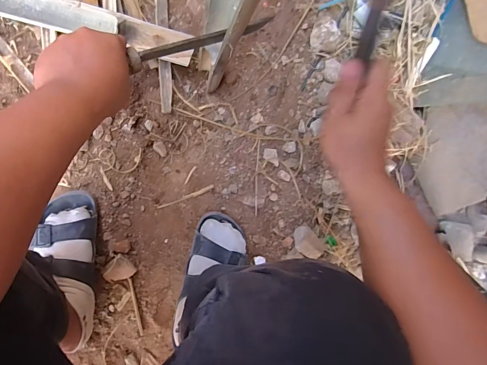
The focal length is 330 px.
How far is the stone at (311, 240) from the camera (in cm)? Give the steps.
Edge pixels: (294, 230), (321, 256)
Real size ≈ 7.5 cm
Apparent size = √((321 − 294)² + (256 − 230)²) = 37 px
Distance from the camera = focal length × real size / apparent size = 330 × 7.5 / 37 = 66.9 cm
